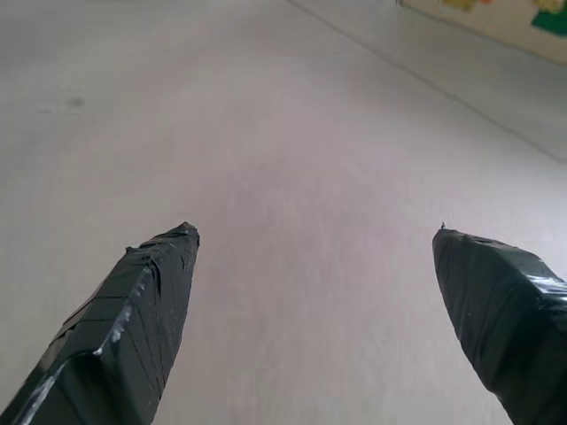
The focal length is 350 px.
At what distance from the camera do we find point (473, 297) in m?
0.08

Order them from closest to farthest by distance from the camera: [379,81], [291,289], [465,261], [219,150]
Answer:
[465,261]
[291,289]
[219,150]
[379,81]

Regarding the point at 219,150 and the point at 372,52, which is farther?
the point at 372,52

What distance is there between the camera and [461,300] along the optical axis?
0.09 meters

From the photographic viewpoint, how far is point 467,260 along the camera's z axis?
8.3 cm

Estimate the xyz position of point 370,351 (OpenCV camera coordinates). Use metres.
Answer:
(0.038, 0.058, 0.145)

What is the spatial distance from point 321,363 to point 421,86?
0.21m

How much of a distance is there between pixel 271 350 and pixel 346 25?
258 millimetres

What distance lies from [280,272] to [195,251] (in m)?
0.07

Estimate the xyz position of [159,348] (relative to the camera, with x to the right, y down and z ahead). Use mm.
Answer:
(-25, 29, 73)

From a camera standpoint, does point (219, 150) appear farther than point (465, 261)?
Yes

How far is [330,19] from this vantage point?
28.4cm

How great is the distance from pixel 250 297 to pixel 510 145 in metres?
0.20

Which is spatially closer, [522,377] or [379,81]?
[522,377]

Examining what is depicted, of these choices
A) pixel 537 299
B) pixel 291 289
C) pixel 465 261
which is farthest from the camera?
pixel 291 289

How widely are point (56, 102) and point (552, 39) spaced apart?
0.34 m

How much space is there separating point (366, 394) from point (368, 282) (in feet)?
0.16

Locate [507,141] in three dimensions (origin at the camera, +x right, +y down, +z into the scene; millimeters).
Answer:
(150, -47, 227)

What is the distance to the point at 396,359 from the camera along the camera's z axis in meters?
0.14

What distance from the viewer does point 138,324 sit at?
0.210 feet

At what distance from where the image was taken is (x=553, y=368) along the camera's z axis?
58 millimetres

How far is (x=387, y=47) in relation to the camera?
272mm

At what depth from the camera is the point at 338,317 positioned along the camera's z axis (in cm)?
15.3
